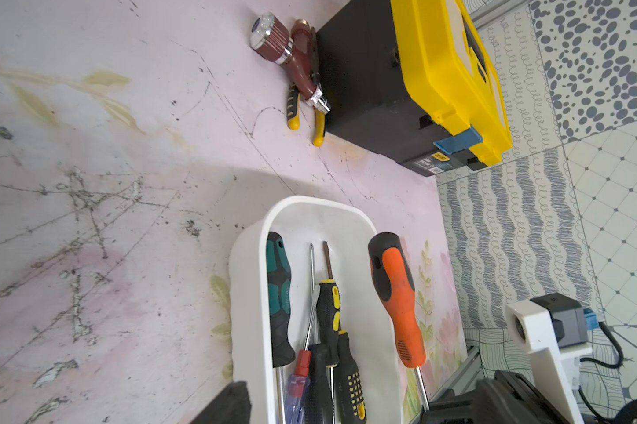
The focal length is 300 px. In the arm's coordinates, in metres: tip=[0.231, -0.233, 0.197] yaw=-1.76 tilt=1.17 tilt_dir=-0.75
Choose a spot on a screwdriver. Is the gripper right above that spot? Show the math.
Screwdriver: at (391, 273)
Spot straight below the gripper: (146, 385)
Error right in the image: about 0.100 m
Error up in the image: about 0.072 m
Image right, in the arm's axes = (cos(yaw), sin(yaw)) = (cos(-1.76), sin(-1.76)) = (-0.188, -0.982)
Image up, in the arm's axes = (-sin(yaw), cos(yaw)) = (0.982, -0.188)
Move = error right * image right + error up * image up = 0.100 * (-0.188, -0.982) + 0.072 * (0.982, -0.188) = (0.052, -0.112) m
Target = tip + move = (0.231, -0.233) + (0.052, -0.112) = (0.283, -0.345) m
Length of the move = sqrt(0.052^2 + (-0.112)^2) = 0.123 m
Lined up (within 0.02 m)? 0.123 >= 0.02, so no
